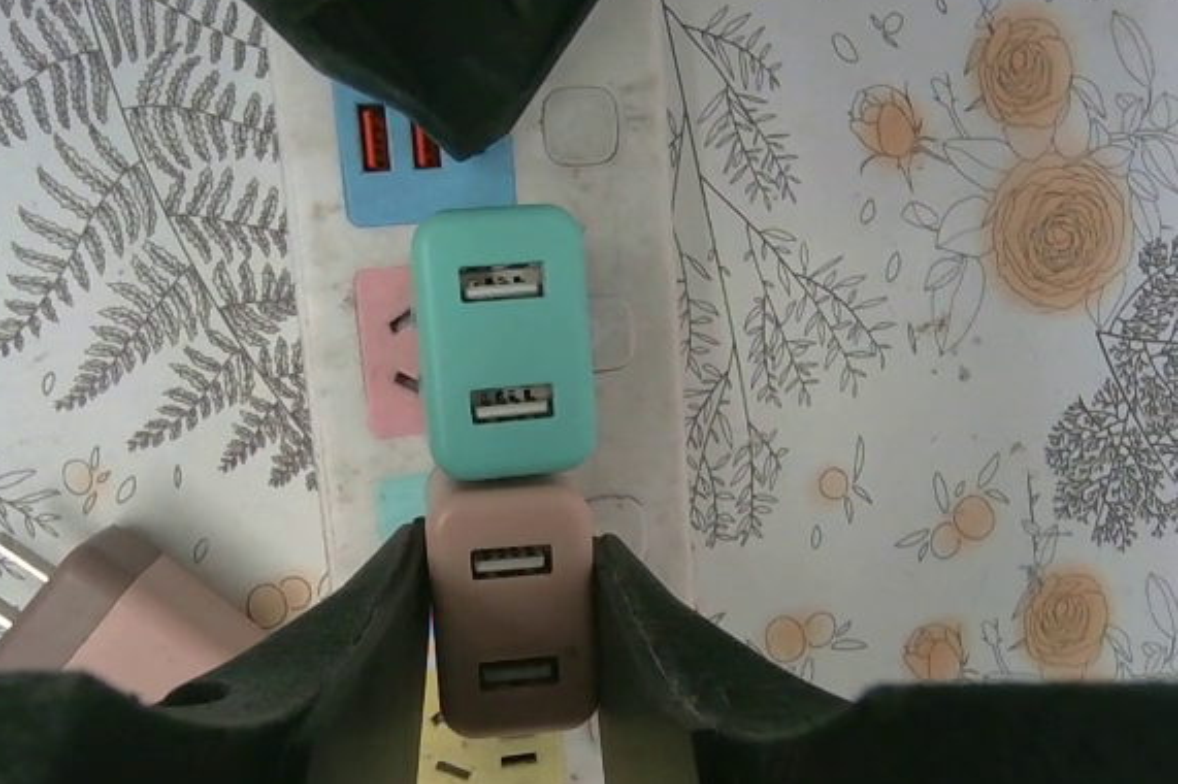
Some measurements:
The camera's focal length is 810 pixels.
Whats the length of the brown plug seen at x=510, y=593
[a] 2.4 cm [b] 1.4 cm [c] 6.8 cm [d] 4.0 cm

d

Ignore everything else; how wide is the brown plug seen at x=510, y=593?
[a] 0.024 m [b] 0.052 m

a

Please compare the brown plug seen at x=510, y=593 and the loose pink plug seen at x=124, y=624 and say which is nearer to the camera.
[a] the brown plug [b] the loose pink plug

a

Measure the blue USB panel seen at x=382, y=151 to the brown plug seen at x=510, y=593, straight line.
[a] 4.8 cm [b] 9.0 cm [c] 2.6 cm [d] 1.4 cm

b

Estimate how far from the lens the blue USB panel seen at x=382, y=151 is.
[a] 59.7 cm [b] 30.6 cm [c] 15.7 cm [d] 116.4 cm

c

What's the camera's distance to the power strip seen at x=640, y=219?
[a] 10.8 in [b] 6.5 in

b

